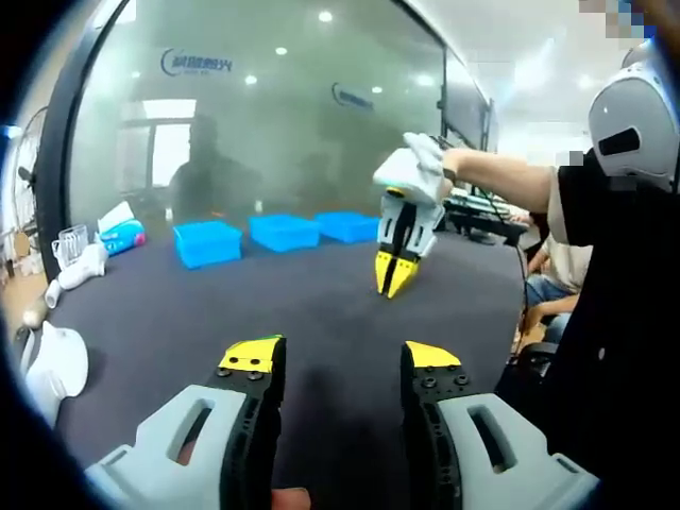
From where the camera stands, is the spot at x=272, y=261 or the spot at x=418, y=203 closer?
The spot at x=418, y=203
checking depth order, the spot at x=339, y=84 or the spot at x=363, y=345 nearer the camera?
The spot at x=363, y=345
Checking: how far is the spot at x=521, y=289 from my camera right now in inches? No need to be exact.
Approx. 13in
i need the depth for the spot at x=334, y=373
(Unit: inches) No need to be exact.
Approx. 6in
Could you estimate how far the spot at x=177, y=119 is from the camera in inches? No need to be exact.
Approx. 16in
Please compute the straight-line distance between the spot at x=521, y=289 and the spot at x=334, y=373. (Unit: inches) No need to be exact.
Approx. 15in
How far would I have to move to get from the spot at x=177, y=119 to the spot at x=339, y=84 in a straight line in inches? No need to be exact.
Approx. 24in
